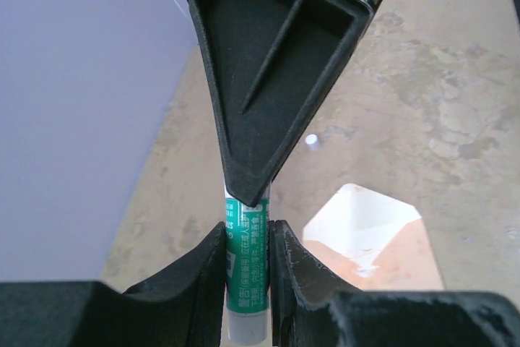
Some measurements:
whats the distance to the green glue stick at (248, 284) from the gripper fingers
Around 29 millimetres
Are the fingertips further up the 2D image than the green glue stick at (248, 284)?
Yes
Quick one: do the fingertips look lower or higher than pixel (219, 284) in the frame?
Higher
